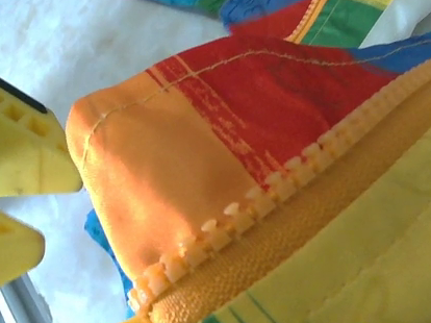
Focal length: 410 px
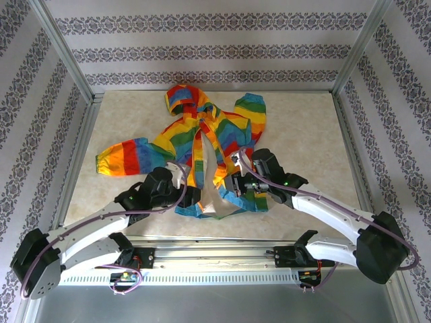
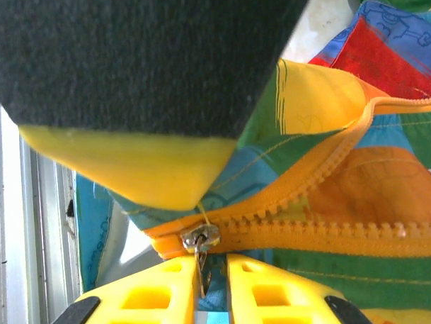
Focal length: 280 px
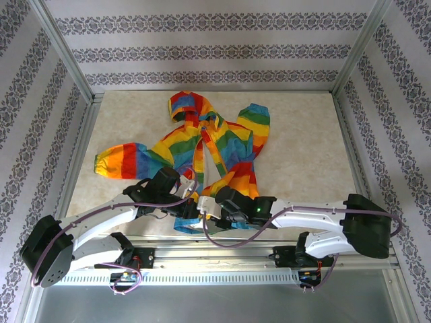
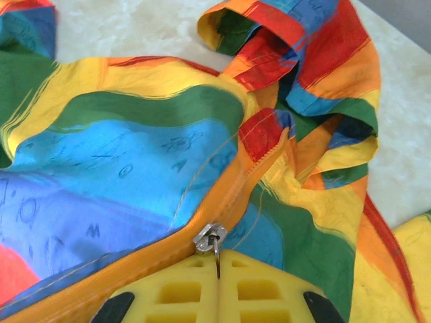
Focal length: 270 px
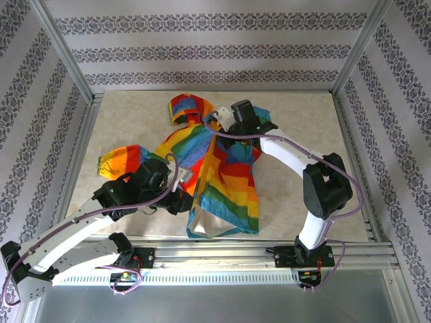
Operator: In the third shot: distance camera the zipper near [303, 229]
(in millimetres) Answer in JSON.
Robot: {"estimate_mm": 93}
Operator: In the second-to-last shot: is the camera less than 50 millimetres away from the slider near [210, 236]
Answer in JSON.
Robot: {"estimate": false}
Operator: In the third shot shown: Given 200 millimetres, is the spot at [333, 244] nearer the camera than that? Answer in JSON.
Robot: {"estimate": true}
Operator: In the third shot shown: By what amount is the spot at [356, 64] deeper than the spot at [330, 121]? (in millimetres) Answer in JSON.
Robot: {"estimate_mm": 54}
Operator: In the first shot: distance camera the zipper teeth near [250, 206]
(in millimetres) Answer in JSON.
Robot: {"estimate_mm": 64}
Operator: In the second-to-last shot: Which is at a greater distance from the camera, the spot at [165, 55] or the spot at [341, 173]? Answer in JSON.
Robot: {"estimate": "spot at [165, 55]"}
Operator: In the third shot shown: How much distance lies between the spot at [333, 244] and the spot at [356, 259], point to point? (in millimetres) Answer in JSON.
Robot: {"estimate_mm": 10}
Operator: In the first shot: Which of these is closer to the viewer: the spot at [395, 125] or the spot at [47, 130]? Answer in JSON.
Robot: {"estimate": "spot at [395, 125]"}
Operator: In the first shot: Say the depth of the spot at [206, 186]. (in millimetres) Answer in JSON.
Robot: {"estimate_mm": 68}
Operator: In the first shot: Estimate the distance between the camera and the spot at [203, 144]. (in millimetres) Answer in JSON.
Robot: {"estimate_mm": 72}
